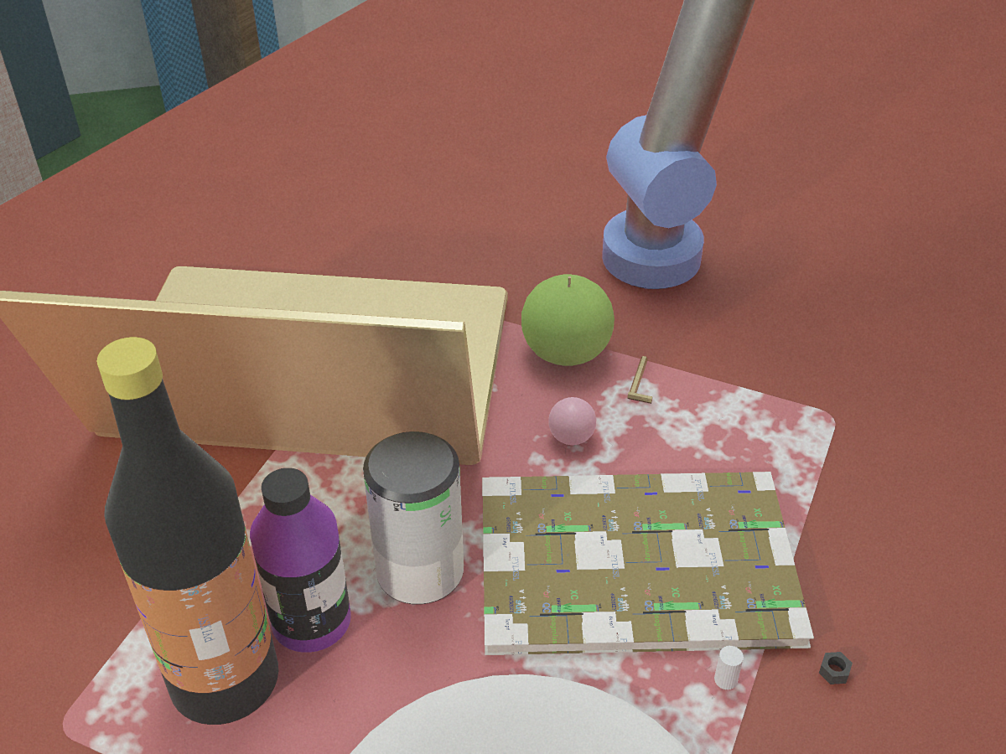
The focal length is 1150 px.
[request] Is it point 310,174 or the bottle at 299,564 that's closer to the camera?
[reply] the bottle at 299,564
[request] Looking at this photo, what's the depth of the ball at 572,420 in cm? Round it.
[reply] 94 centimeters
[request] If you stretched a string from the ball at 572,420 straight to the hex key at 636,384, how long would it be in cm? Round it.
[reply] 10 centimeters
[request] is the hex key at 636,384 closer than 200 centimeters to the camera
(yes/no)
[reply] yes
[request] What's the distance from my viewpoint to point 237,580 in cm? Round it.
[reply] 70 centimeters
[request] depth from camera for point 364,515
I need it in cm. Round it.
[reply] 91 centimeters
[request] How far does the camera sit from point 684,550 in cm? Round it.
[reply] 87 centimeters
